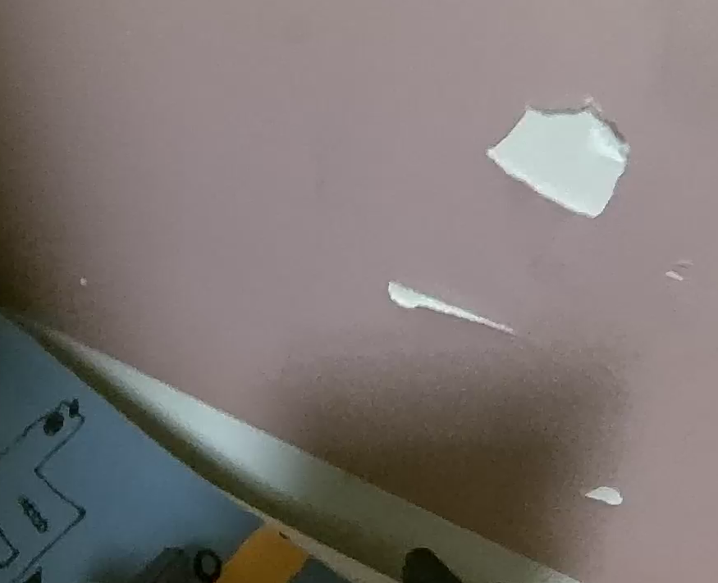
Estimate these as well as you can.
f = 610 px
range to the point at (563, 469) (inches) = 6.9
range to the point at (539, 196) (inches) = 5.7
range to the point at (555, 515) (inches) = 7.3
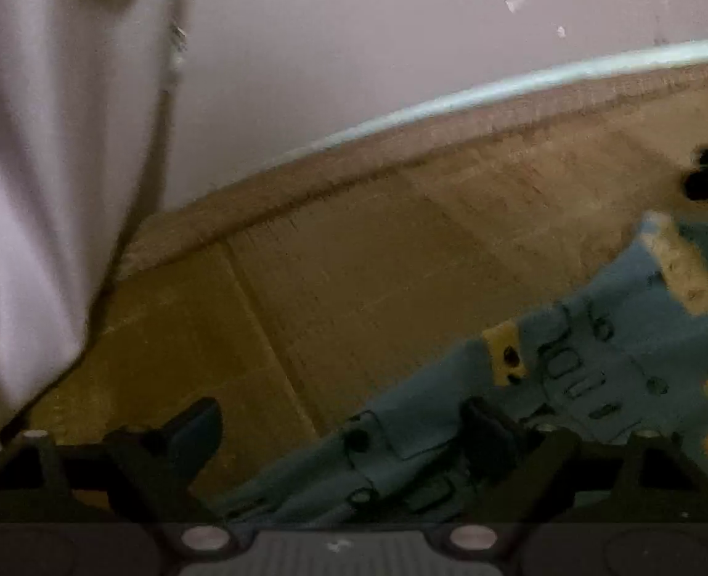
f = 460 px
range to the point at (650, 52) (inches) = 17.5
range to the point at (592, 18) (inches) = 14.7
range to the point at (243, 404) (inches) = 7.3
